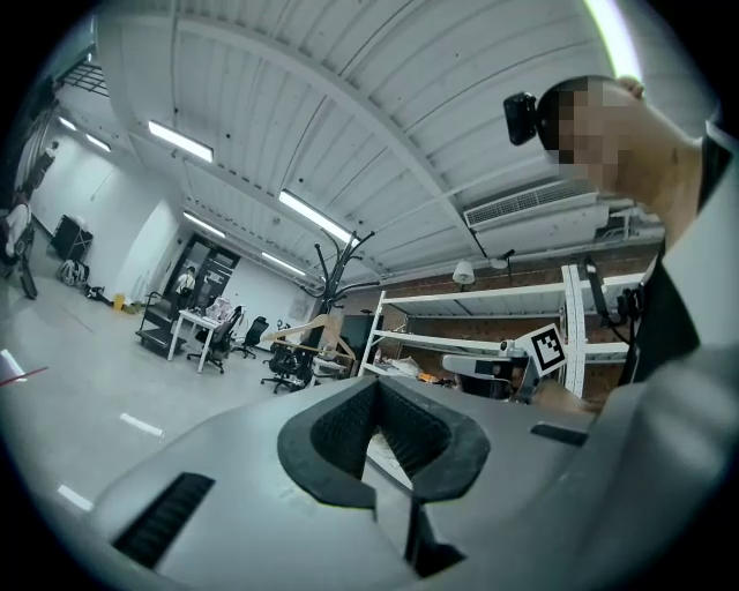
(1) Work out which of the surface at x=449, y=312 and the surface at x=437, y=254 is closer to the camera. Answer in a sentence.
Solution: It's the surface at x=449, y=312.
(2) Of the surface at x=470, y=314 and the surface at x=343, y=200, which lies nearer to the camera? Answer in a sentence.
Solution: That's the surface at x=470, y=314.
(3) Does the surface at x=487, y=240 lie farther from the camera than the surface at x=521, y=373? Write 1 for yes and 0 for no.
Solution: 1
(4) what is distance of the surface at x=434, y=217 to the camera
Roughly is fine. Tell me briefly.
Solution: Roughly 7 feet.
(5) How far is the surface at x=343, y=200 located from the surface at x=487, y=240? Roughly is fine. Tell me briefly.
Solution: Around 6 feet, point to point.
